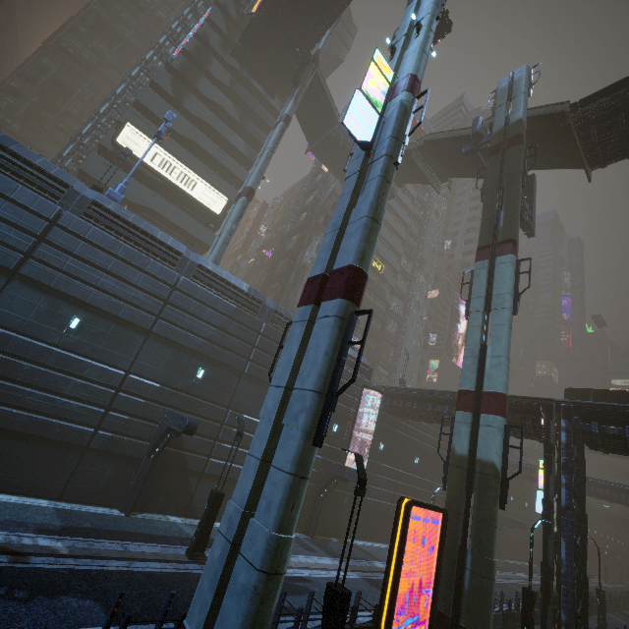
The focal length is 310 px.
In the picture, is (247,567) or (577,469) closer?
(247,567)

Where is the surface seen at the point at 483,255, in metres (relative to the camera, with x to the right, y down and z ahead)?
(10.07, -3.55, 18.78)

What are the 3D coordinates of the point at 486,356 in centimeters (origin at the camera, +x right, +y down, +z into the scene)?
(869, 212, 1594)

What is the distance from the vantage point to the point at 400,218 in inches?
2007

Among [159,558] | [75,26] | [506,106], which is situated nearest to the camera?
[159,558]

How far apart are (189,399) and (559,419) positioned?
23.3 metres

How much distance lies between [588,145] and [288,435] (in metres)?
26.6

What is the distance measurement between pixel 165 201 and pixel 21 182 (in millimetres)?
15571

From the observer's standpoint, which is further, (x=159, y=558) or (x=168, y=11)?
(x=168, y=11)

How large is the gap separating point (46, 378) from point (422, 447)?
99.5ft

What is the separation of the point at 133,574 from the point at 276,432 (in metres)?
7.76

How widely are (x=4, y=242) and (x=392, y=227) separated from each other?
4491 centimetres

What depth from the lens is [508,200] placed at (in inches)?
764

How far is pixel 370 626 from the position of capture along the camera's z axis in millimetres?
10516

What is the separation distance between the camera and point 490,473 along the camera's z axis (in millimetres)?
13328

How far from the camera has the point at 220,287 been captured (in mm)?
20125

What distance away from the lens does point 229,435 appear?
1897cm

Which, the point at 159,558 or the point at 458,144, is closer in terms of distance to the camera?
the point at 159,558

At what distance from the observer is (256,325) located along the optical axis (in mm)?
20938

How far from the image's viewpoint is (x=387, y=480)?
27547 millimetres

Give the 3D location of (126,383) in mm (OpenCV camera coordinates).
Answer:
(-9505, 3499, 15883)

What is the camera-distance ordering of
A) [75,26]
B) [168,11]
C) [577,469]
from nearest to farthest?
[577,469]
[75,26]
[168,11]

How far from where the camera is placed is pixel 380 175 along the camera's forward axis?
1017 centimetres
